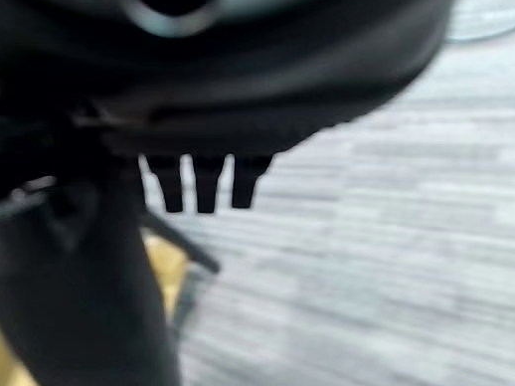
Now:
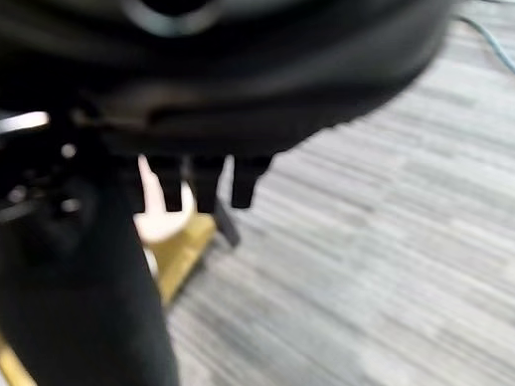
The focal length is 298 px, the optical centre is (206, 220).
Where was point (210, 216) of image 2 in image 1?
[177, 246]
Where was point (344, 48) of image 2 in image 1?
on the gripper
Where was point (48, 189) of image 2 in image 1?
on the gripper
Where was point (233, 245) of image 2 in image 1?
[214, 271]
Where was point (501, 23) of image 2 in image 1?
hidden
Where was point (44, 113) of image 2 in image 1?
moved
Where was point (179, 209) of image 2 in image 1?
on the gripper
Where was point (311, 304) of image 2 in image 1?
[310, 313]
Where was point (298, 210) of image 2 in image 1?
[269, 221]
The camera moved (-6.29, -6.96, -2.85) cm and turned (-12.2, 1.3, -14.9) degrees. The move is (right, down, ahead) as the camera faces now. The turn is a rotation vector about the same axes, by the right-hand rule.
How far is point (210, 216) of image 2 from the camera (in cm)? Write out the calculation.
In image 1: (177, 246)
Lens distortion: small
Corrected for the turn = (177, 246) rotated by (12.2, -1.3, 14.9) degrees = (173, 174)
Disparity in y = 174 - 216 = -42 px
Pixels from centre = 174 - 220 = -46 px
Depth = (focal length * move down - pixels from centre * move ahead) / disparity = (298 * (-6.96) - (-46) * (-2.85)) / (-42) = (-2074.08 - 131.1) / (-42) = -2205.18 / (-42) = 52.5 cm
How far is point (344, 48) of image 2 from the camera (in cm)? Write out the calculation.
In image 1: it moves with the camera, so can't triangulate
Estimated depth ≈ 4.7 cm
